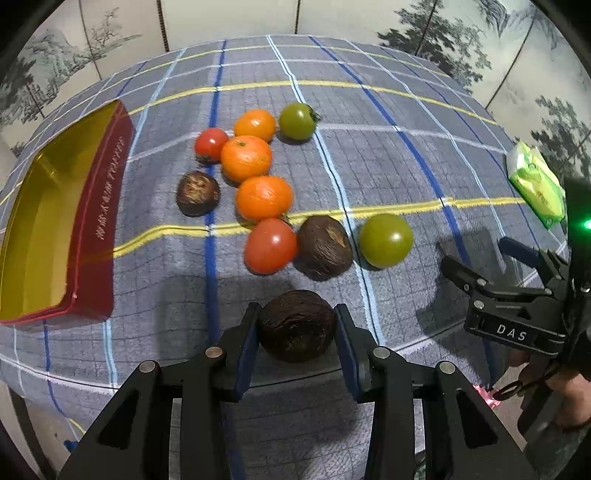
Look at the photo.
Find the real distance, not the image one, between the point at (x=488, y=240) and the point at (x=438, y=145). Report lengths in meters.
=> 0.133 m.
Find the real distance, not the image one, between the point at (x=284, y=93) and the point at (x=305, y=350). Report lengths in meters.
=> 0.276 m.
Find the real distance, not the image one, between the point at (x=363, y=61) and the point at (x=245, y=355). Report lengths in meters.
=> 0.506 m.
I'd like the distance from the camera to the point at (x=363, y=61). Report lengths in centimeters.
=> 32.1 cm.
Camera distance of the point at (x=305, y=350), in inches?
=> 4.1 in.
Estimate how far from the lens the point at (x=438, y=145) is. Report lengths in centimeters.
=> 22.3 cm.
